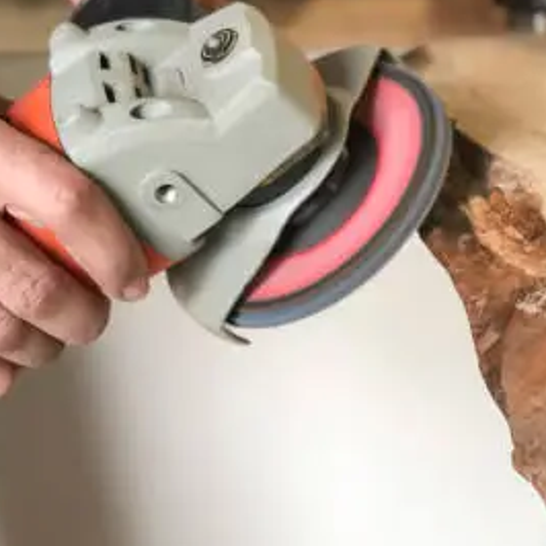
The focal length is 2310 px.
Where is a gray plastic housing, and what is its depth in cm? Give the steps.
Location: (183, 115)
Edges: (54, 115), (325, 113)
Apparent span = sqrt((325 - 54)**2 + (115 - 113)**2) = 271 px
Physical span ~ 9.7 cm
Distance from the camera = focal length * physical span / apparent span = 2310 * 9.7 / 271 = 82.7 cm
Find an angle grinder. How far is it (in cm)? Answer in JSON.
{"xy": [177, 173], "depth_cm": 82.5}
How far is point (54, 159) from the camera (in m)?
0.819
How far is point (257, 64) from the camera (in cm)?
81.8
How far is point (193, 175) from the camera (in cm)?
82.6
